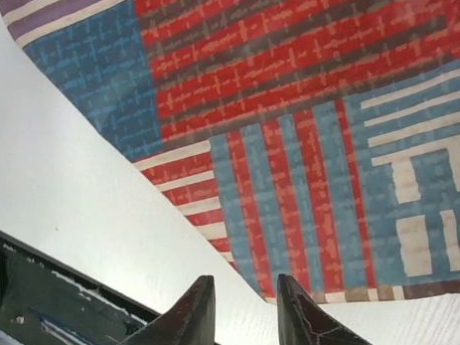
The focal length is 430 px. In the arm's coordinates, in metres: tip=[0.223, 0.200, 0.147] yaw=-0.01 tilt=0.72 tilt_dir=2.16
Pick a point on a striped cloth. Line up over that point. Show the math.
Striped cloth: at (284, 103)
Spot straight below the gripper: (340, 203)
Error right in the image ≈ -0.038 m
Error up in the image ≈ 0.057 m
Image right, in the arm's axes = (cos(yaw), sin(yaw)) = (cos(-0.01), sin(-0.01)) = (1.000, -0.010)
Image up, in the arm's axes = (-sin(yaw), cos(yaw)) = (0.010, 1.000)
Move = error right · image right + error up · image up = -0.038 · (1.000, -0.010) + 0.057 · (0.010, 1.000) = (-0.037, 0.057) m
New position = tip + move = (0.223, 0.200) + (-0.037, 0.057) = (0.186, 0.257) m
Distance to move = √((-0.037)² + 0.057²) = 0.068 m
Lined up to begin with (within 0.02 m)? 0.068 ≥ 0.02, so no
